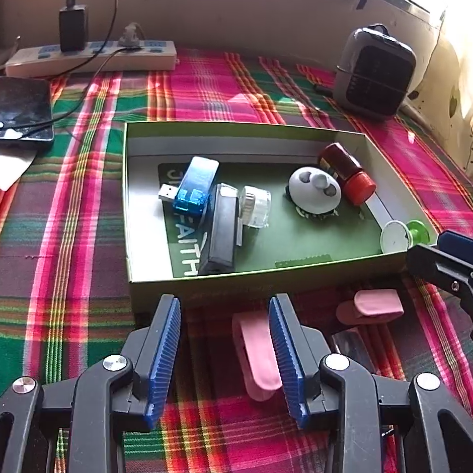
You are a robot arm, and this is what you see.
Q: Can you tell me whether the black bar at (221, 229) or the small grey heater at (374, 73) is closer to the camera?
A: Should be the black bar.
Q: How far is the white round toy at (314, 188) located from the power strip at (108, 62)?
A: Roughly 32.5 cm in a straight line.
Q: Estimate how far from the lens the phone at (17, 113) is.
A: Close to 24.4 cm.
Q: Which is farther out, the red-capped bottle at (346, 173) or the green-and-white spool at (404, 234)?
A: Probably the red-capped bottle.
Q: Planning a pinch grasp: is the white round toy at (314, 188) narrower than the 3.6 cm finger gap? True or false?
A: false
